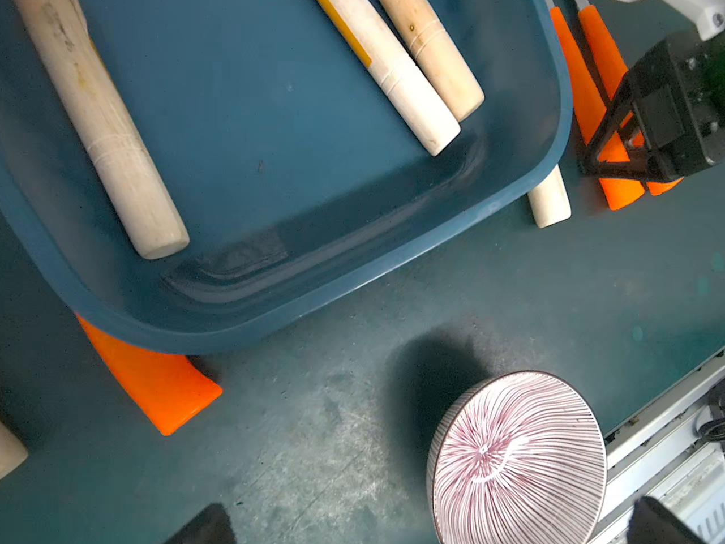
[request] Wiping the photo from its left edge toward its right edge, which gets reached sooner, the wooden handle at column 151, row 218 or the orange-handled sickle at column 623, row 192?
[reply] the wooden handle
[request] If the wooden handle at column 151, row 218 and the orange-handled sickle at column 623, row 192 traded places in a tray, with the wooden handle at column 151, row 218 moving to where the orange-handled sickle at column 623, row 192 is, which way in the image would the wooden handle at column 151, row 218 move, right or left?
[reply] right
